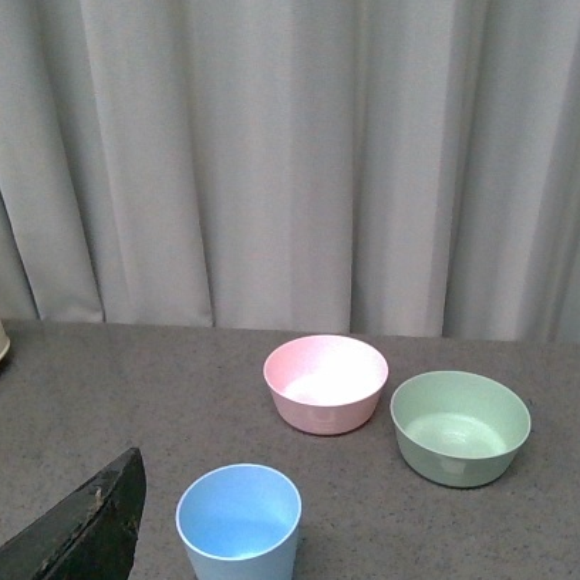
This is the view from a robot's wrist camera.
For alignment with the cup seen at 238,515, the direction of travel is left.
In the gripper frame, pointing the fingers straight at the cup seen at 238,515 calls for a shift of 0.066 m left and 0.240 m down.
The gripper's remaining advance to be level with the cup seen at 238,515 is 0.207 m.
